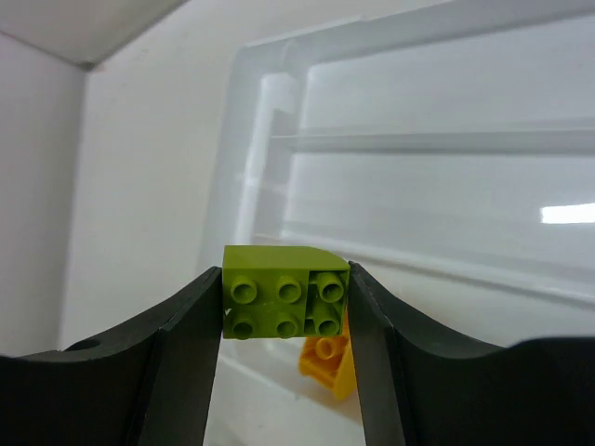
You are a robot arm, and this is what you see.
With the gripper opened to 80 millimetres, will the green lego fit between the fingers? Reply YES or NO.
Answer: YES
